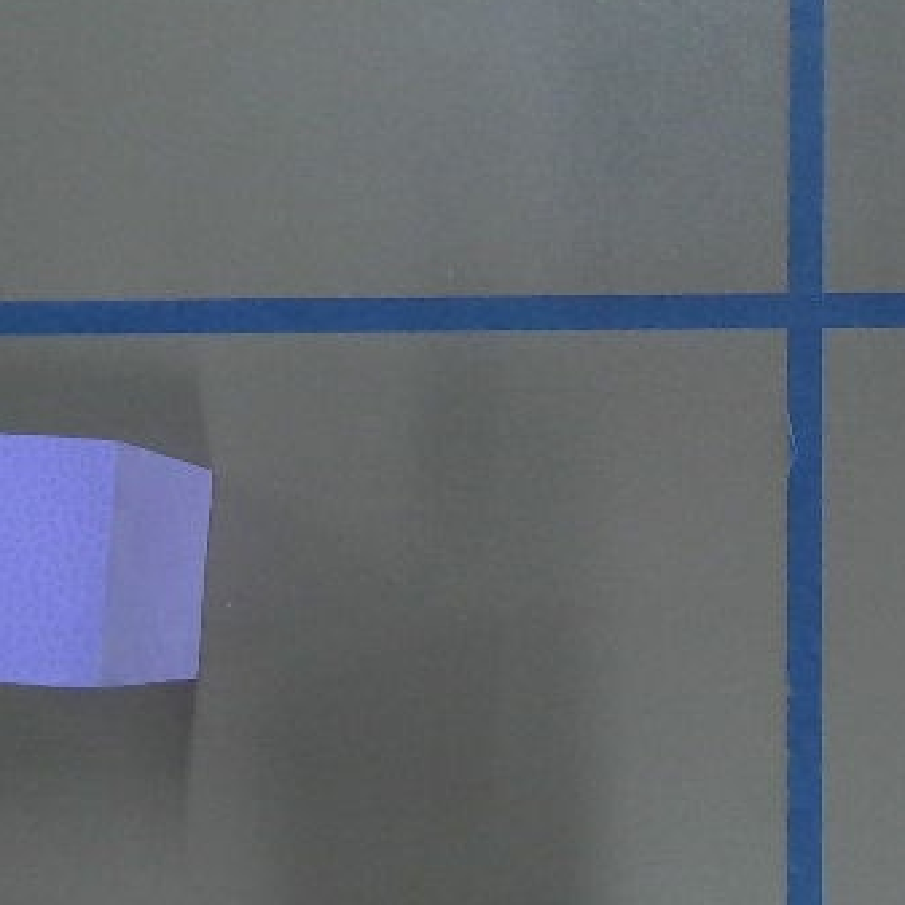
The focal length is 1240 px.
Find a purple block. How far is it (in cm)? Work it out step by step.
Location: (33, 557)
Edges: (28, 684), (45, 435)
Apparent size = √((45 - 28)² + (684 - 435)²) = 250 px
Physical size ≈ 6.1 cm
Distance from the camera = focal length · physical size / apparent size = 1240 · 6.1 / 250 = 30.3 cm
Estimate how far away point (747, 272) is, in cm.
35.7
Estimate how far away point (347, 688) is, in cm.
35.7
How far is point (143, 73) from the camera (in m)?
0.366
